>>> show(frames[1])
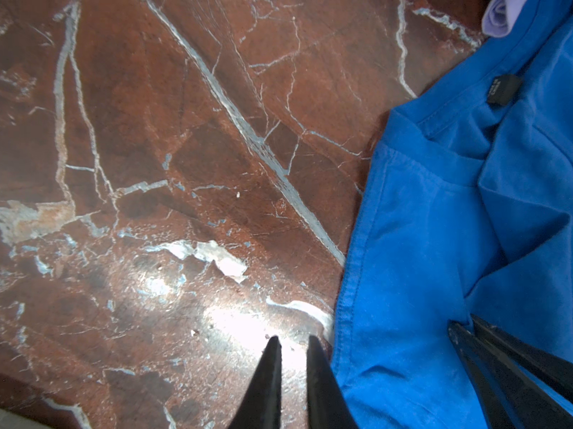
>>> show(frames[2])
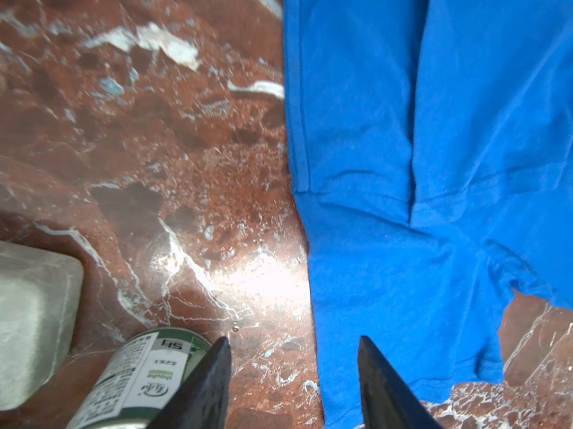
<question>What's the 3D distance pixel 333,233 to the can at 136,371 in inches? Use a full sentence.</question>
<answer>The can at 136,371 lies at a distance from pixel 333,233 of about 5.3 inches.</answer>
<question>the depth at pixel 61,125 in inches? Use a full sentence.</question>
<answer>The camera sees pixel 61,125 at a depth of 5.2 inches.</answer>
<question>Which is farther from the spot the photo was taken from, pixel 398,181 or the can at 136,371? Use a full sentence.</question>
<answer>Of the two, pixel 398,181 and the can at 136,371, the farther is pixel 398,181.</answer>
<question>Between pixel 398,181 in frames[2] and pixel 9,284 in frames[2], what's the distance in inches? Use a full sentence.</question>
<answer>distance from pixel 398,181 in frames[2] to pixel 9,284 in frames[2] is roughly 8.5 inches</answer>
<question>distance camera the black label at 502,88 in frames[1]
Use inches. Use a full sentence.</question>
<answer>The distance from the camera to the black label at 502,88 in frames[1] is 5.5 inches.</answer>
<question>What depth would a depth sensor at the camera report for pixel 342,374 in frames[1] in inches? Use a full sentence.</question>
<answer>Relative to the camera, pixel 342,374 in frames[1] sits at a depth of 6.0 inches.</answer>
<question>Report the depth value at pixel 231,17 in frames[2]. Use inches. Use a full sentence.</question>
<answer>Pixel 231,17 in frames[2] lies at roughly 5.3 inches from the camera.</answer>
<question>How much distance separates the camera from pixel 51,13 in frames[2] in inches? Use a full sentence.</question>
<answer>Seen from the camera, pixel 51,13 in frames[2] lies at a depth of 4.8 inches.</answer>
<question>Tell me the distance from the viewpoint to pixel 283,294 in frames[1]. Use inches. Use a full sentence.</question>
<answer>From where the picture was taken, pixel 283,294 in frames[1] is about 5.8 inches away.</answer>
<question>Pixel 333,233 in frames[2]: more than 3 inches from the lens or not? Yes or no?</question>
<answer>Yes.</answer>
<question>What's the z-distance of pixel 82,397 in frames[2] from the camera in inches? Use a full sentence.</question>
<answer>Measured from the camera, pixel 82,397 in frames[2] is 6.3 inches away.</answer>
